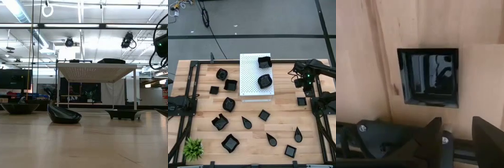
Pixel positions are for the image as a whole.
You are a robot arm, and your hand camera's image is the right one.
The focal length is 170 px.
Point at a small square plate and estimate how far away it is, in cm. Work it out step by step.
Position in the image: (428, 77)
Endpoints: (427, 48), (427, 105)
Apparent size = 105 - 48 = 57 px
Physical size ≈ 6.0 cm
Distance from the camera = focal length · physical size / apparent size = 170 · 6.0 / 57 = 17.9 cm
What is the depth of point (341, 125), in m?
0.236
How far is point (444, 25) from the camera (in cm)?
16.3
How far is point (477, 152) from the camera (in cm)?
9.3
